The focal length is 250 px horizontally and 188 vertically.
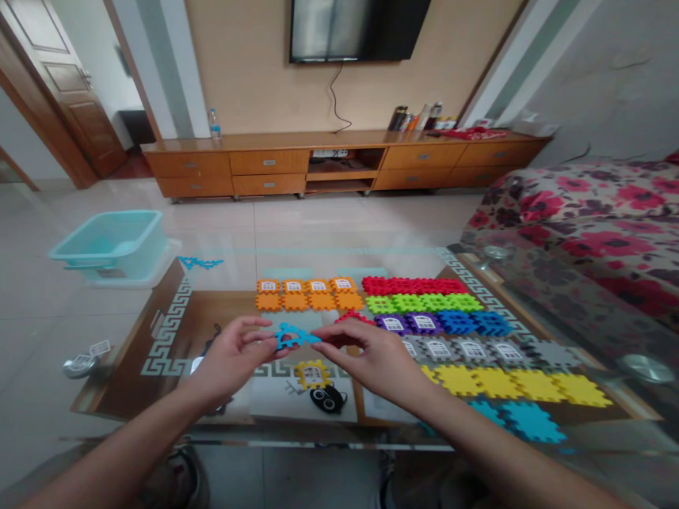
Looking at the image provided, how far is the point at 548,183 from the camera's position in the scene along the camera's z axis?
1.105 meters

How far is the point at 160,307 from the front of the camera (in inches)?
22.12

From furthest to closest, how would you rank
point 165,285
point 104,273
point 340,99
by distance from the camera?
1. point 340,99
2. point 165,285
3. point 104,273

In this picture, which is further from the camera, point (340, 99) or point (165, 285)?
point (340, 99)

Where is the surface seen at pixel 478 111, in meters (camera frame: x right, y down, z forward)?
(0.858, -1.238, 2.029)

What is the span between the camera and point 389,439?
638 mm

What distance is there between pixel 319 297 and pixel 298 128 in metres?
1.824

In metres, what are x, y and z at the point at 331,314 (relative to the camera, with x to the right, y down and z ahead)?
(-0.017, 0.161, 0.507)

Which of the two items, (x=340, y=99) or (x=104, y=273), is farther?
(x=340, y=99)

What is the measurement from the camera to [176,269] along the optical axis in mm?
635

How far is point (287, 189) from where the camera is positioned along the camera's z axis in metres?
1.777

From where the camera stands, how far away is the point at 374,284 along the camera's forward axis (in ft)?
1.917

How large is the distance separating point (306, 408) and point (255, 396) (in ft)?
0.411

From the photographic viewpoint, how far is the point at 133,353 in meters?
0.450

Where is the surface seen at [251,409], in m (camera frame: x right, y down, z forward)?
(-0.189, 0.458, 0.493)

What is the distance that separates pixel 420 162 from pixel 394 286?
157.9cm

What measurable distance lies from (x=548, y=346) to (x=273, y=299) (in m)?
0.472

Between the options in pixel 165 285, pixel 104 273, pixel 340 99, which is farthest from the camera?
pixel 340 99

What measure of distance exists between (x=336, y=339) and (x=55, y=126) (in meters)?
2.585

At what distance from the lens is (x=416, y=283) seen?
61.2 cm

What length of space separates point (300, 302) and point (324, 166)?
66.93 inches

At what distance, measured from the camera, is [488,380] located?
17.46 inches
